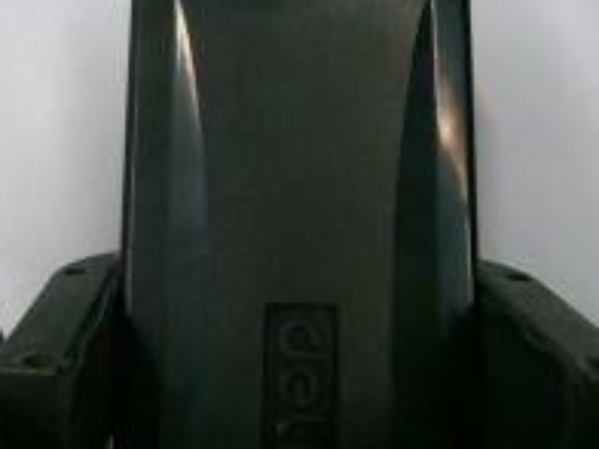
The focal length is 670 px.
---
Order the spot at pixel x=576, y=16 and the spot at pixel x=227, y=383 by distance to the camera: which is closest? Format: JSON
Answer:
{"estimate": "spot at pixel x=227, y=383"}
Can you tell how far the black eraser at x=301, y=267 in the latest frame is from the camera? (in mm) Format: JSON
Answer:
{"estimate_mm": 80}
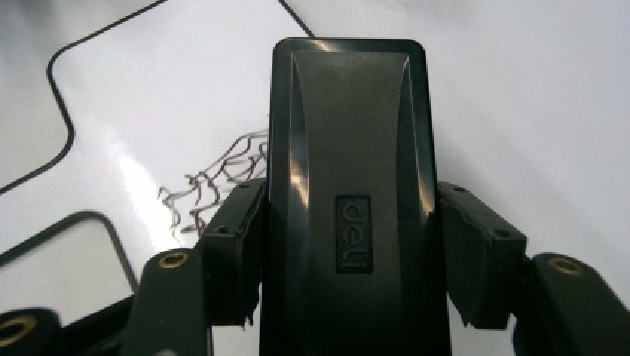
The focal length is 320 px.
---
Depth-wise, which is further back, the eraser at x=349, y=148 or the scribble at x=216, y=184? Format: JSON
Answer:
{"estimate": "scribble"}
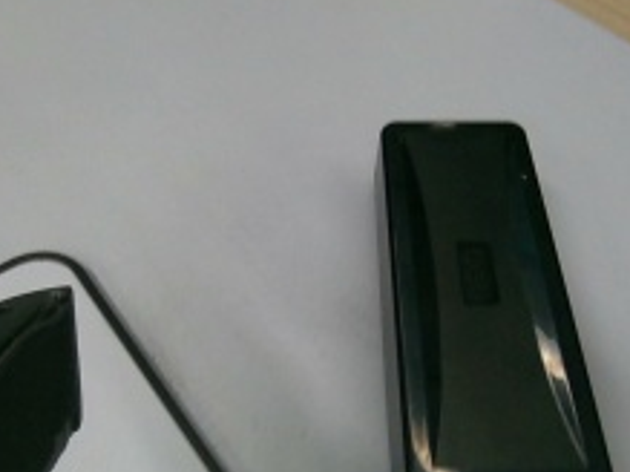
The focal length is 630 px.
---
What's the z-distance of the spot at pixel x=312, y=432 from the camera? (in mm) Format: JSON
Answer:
{"estimate_mm": 178}
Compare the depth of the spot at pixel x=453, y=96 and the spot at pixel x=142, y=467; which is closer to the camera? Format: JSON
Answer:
{"estimate": "spot at pixel x=142, y=467"}
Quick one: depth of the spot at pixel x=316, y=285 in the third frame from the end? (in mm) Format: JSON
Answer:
{"estimate_mm": 80}
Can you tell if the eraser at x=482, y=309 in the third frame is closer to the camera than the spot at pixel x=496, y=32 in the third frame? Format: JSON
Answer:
{"estimate": true}
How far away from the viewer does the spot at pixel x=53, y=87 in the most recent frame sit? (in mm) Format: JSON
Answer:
{"estimate_mm": 273}
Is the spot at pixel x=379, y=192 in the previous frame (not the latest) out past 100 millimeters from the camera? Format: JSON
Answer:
{"estimate": false}
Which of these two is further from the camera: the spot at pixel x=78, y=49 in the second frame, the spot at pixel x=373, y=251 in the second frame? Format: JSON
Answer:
{"estimate": "spot at pixel x=78, y=49 in the second frame"}
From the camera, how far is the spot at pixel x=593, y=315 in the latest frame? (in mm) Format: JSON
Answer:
{"estimate_mm": 200}
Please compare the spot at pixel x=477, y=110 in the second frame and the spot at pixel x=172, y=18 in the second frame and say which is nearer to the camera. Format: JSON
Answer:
{"estimate": "spot at pixel x=477, y=110 in the second frame"}
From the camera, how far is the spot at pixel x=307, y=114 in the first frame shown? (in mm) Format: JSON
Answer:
{"estimate_mm": 84}
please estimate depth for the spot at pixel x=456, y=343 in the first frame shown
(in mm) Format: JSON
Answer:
{"estimate_mm": 81}
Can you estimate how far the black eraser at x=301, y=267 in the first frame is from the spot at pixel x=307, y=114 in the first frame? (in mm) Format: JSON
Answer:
{"estimate_mm": 19}
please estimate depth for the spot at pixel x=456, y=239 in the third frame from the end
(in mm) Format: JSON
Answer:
{"estimate_mm": 84}
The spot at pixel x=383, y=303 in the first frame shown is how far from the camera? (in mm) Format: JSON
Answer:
{"estimate_mm": 81}
